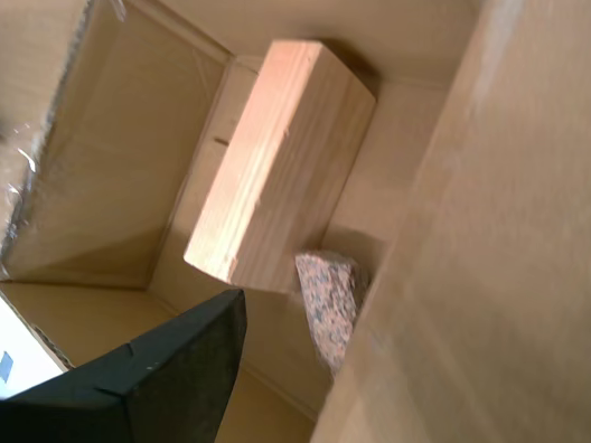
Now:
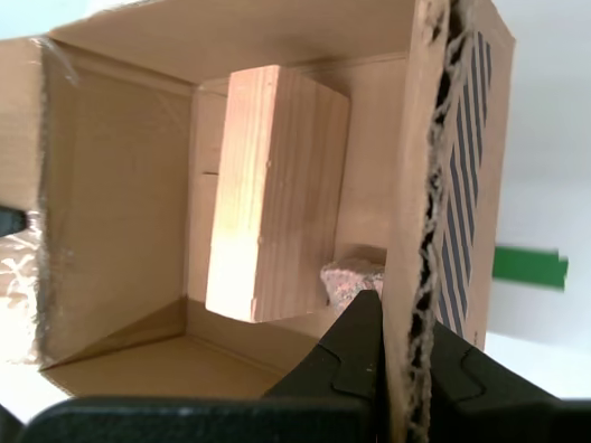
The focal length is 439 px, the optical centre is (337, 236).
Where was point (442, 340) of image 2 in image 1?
on the gripper
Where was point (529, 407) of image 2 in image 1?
on the gripper
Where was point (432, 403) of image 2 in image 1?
on the gripper
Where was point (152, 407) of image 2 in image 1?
on the gripper
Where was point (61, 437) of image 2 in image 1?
on the gripper
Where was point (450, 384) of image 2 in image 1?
on the gripper
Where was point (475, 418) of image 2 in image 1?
on the gripper
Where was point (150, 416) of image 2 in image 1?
on the gripper
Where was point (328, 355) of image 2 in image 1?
on the gripper
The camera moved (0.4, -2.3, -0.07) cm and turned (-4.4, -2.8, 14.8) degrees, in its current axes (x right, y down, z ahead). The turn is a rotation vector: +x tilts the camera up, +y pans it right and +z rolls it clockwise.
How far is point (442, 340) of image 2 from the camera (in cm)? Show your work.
Same point in image 1: it moves with the camera, so can't triangulate
Depth: about 7.7 cm
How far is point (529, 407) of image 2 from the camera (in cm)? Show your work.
Same point in image 1: it moves with the camera, so can't triangulate
Depth: about 3.9 cm
